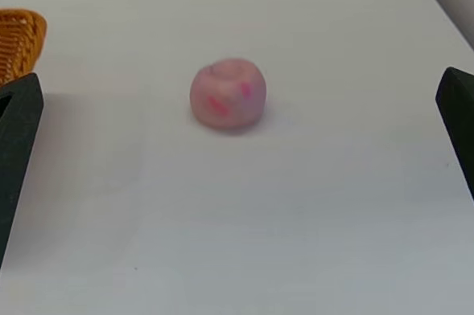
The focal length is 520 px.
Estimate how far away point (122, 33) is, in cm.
56.0
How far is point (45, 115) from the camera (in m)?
0.454
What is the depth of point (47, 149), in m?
0.418
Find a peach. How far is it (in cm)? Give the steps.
Position in the image: (227, 92)
Endpoints: (189, 95), (266, 95)
Size in the image = 266 − 189 = 77 px
Physical size ≈ 6.2 cm
Depth = focal length × physical size / size in the image = 520 × 6.2 / 77 = 41.9 cm
